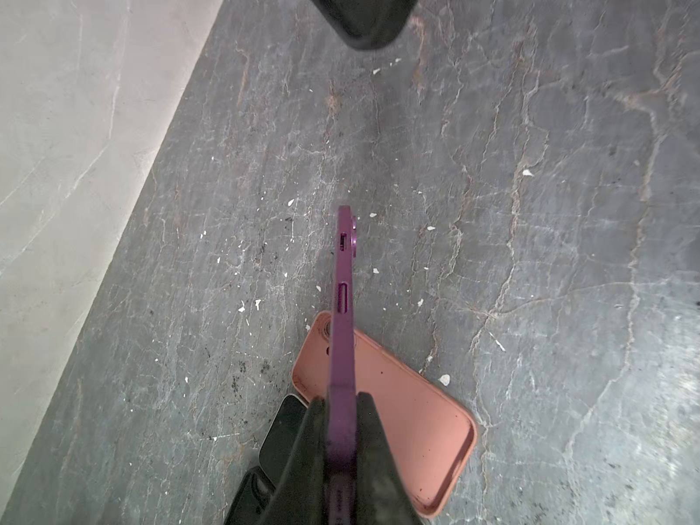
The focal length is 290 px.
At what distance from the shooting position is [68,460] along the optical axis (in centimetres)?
44.5

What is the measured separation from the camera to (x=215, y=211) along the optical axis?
387mm

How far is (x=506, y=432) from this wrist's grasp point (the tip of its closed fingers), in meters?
0.16

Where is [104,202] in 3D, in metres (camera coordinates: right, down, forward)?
(-0.425, -0.097, 0.492)

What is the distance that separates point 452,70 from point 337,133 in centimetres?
12.1

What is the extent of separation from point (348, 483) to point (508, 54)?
30.0 cm

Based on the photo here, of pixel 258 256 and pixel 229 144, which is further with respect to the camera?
pixel 229 144

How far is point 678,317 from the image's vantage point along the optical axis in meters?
0.17

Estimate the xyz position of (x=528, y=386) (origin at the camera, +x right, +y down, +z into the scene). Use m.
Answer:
(0.116, 0.075, 0.199)

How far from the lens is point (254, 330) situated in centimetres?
31.6

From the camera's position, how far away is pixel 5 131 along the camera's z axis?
38.0cm

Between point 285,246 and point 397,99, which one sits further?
point 285,246

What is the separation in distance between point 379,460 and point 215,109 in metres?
0.49

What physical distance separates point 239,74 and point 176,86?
7.34 inches

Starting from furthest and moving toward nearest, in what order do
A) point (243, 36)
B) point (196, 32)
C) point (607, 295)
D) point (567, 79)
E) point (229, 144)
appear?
point (196, 32) → point (243, 36) → point (229, 144) → point (567, 79) → point (607, 295)

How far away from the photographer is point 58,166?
1.420 feet

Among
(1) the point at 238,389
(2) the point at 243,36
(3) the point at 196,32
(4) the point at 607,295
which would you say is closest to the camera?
(4) the point at 607,295

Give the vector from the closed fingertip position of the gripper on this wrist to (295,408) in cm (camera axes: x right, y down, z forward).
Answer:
(-4.6, 7.5, 16.8)

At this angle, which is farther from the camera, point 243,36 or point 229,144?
point 243,36

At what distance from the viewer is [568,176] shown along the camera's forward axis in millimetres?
208

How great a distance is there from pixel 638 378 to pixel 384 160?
0.23 m

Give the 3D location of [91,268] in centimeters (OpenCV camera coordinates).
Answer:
(-45.9, 1.0, 50.9)

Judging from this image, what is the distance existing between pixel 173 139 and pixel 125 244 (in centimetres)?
18.4

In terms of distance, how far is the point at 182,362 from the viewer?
362 millimetres

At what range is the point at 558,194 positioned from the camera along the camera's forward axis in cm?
20.9

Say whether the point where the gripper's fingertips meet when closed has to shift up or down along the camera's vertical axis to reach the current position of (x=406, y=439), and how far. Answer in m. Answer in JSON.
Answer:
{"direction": "down", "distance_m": 0.076}

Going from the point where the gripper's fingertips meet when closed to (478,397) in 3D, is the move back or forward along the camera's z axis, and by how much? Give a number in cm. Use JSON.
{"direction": "forward", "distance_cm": 11.4}
